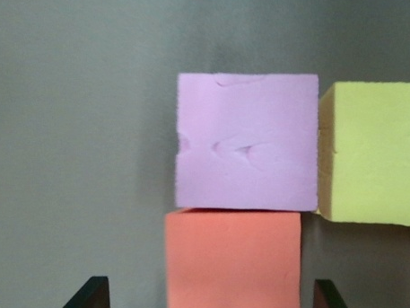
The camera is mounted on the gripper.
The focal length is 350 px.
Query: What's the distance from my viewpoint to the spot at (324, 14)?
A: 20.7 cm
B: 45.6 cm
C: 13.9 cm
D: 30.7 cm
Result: A
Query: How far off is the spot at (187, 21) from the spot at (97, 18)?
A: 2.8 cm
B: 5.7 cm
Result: B
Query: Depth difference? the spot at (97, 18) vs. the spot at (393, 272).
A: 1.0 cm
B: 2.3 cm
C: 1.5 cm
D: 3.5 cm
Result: D
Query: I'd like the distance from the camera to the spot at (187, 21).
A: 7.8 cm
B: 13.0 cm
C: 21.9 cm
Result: C
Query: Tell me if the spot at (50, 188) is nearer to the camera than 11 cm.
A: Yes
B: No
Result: B
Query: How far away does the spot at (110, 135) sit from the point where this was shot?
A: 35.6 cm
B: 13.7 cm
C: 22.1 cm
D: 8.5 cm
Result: C
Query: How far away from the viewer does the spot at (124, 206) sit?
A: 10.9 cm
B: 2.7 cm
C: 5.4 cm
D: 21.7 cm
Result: D
